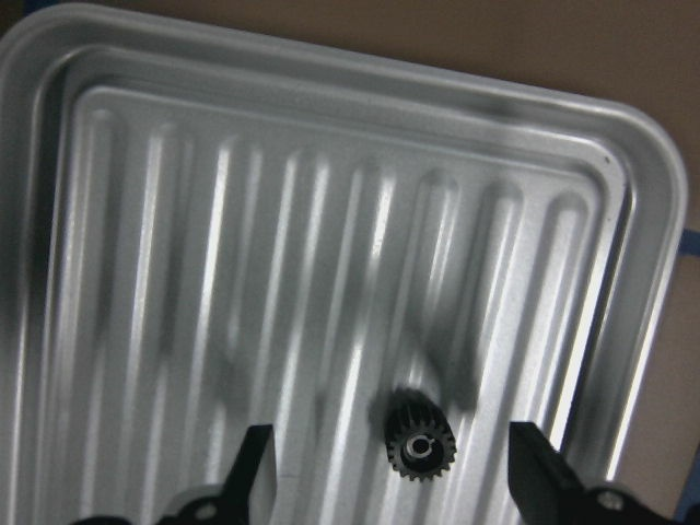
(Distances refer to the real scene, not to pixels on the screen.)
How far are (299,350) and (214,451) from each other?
1.73 inches

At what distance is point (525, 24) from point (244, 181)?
0.308 feet

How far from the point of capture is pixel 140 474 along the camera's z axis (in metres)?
0.166

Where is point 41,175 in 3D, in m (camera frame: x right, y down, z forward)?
(-0.091, -0.026, 0.149)

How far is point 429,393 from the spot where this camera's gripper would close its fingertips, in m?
0.021

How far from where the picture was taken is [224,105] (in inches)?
5.83

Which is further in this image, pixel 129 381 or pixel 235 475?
pixel 129 381

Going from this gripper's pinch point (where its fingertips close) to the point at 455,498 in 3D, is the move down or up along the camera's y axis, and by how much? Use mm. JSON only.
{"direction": "down", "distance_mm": 21}

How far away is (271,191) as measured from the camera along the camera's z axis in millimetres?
152

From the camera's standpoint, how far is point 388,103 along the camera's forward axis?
0.485 feet

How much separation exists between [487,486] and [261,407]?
0.079 meters

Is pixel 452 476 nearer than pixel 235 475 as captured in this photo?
No

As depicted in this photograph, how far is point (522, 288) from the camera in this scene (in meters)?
0.158

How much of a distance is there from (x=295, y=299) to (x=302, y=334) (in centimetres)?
1.1

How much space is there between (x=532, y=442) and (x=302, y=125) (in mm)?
109

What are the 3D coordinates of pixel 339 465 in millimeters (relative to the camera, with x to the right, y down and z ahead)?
(-4, 67, 167)

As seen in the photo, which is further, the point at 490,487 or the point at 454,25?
the point at 490,487

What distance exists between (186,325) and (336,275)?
0.049 metres

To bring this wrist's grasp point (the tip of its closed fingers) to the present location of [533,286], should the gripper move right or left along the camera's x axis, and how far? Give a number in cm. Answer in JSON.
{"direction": "right", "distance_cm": 4.4}

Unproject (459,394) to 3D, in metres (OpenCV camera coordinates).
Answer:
(0.035, 0.042, 0.164)

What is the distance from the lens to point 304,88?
14.6cm

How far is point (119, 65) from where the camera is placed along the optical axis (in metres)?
0.145

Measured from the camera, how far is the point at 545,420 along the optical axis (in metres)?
0.166

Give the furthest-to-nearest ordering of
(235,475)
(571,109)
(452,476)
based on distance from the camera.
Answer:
(452,476), (571,109), (235,475)

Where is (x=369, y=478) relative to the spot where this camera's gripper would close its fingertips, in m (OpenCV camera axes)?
(-0.006, 0.014, 0.008)

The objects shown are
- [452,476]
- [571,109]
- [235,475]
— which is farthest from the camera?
[452,476]

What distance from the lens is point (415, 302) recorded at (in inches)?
6.24
